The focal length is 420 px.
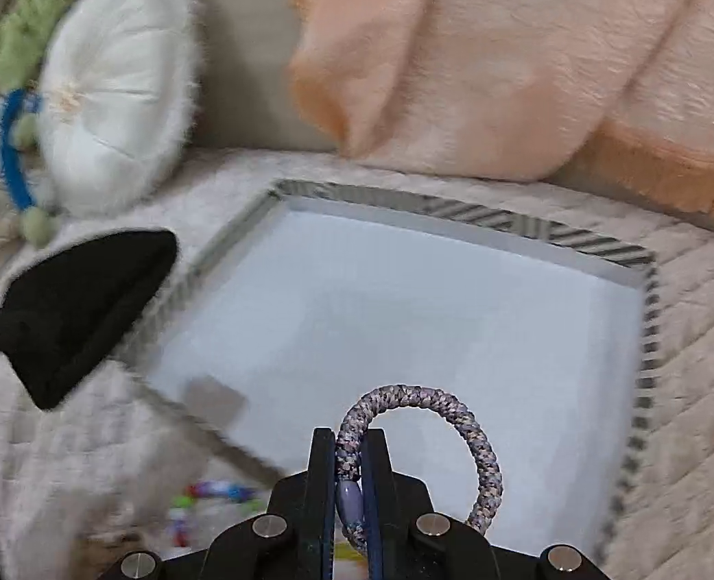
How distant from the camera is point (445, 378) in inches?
9.39

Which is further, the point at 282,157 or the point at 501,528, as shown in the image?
the point at 282,157

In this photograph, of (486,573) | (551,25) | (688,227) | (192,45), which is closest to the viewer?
(486,573)

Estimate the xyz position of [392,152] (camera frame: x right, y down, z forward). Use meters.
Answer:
(0.037, -0.141, 0.418)

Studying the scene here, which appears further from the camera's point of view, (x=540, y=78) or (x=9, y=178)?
(x=9, y=178)

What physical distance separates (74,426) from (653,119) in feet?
1.68

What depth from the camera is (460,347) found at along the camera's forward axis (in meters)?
0.25

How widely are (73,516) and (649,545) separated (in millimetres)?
351

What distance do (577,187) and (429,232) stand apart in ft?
0.50

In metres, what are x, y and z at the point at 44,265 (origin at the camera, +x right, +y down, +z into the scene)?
(-0.147, -0.016, 0.161)

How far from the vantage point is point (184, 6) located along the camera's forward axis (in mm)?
423

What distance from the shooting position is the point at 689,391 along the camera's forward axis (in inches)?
7.60

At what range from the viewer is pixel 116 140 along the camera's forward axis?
450 millimetres

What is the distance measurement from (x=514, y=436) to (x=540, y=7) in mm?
312

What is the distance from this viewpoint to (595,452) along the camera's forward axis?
0.607 feet

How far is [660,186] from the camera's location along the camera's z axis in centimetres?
27.7

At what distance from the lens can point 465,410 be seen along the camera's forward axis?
12.0 centimetres
